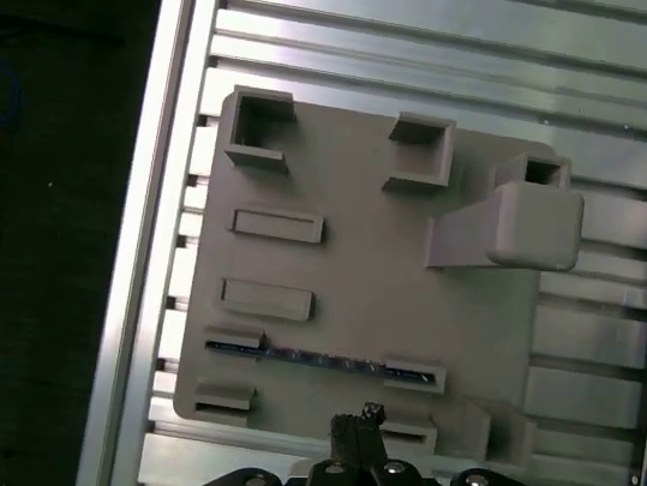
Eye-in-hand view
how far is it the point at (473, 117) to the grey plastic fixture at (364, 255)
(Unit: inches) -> Around 4.6 inches.
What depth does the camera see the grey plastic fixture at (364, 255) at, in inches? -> Around 11.8 inches.
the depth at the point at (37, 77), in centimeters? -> Around 112.5 centimeters.
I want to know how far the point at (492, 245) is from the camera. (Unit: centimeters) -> Around 17.0 centimeters.
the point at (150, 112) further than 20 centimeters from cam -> Yes.
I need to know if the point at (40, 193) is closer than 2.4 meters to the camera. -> Yes.
